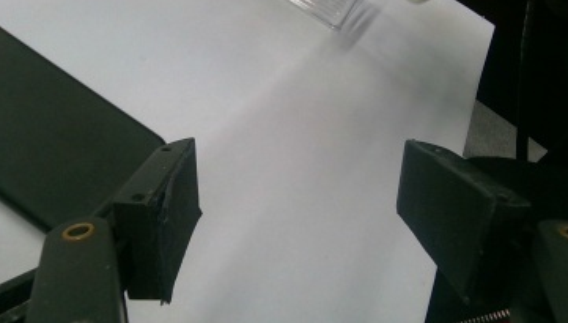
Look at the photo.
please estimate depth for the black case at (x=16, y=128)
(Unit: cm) About 17.1 cm.
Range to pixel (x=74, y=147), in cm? Roughly 17.7 cm from the viewpoint.
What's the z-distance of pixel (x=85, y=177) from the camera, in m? About 0.172 m.
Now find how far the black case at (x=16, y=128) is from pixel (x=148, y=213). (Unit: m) They're about 0.154 m apart.
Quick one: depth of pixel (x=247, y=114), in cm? Roughly 24.7 cm from the viewpoint.
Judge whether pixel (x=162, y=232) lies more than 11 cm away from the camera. no
